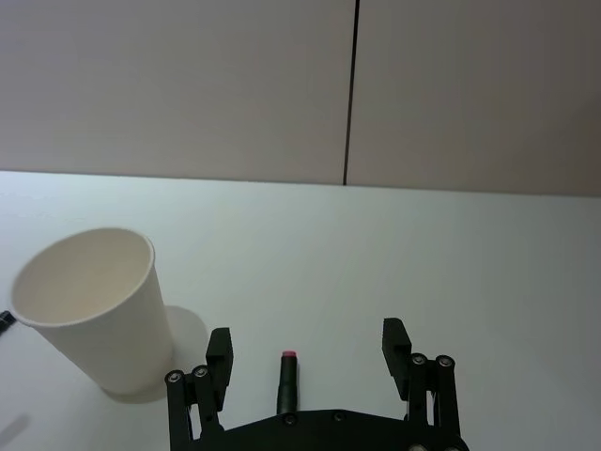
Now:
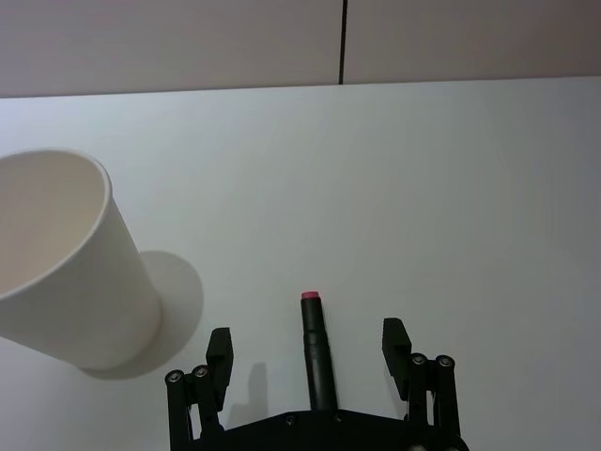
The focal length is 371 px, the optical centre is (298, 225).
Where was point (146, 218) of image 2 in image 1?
[172, 278]
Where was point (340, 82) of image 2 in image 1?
[344, 183]
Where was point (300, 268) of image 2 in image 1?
[286, 332]
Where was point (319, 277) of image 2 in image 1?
[300, 341]
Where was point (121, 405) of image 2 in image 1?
[130, 425]
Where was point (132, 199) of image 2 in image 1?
[165, 262]
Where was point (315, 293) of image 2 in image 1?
[293, 353]
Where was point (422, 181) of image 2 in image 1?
[397, 271]
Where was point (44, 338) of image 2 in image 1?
[91, 357]
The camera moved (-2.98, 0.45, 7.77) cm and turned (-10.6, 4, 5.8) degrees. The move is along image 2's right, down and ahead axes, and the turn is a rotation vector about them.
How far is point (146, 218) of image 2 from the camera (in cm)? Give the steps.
In image 1: (172, 278)
Lens distortion: small
Corrected for the turn = (172, 278) rotated by (10.6, -4, -5.8) degrees = (147, 223)
Disparity in y = 223 - 218 = 5 px, too small to triangulate
Depth ≈ 31.1 cm
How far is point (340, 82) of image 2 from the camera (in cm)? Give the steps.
In image 1: (344, 183)
Lens distortion: small
Corrected for the turn = (344, 183) rotated by (10.6, -4, -5.8) degrees = (311, 108)
Disparity in x = 311 - 340 = -29 px
Pixels from centre = 311 - 298 = 13 px
Depth = (focal length * move right - pixels from centre * move ahead) / disparity = (371 * (-2.98) - 13 * 7.77) / (-29) = (-1105.58 - 101.01) / (-29) = -1206.59 / (-29) = 41.6 cm
